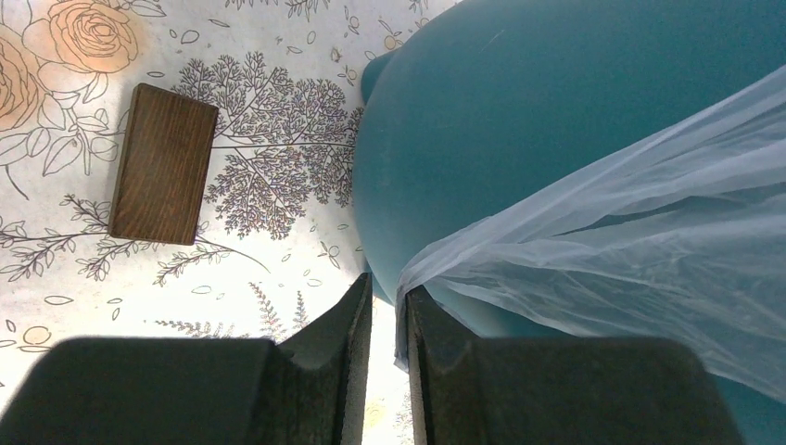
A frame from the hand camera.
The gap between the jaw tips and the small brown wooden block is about 10.0 centimetres.
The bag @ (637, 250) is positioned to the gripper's right.
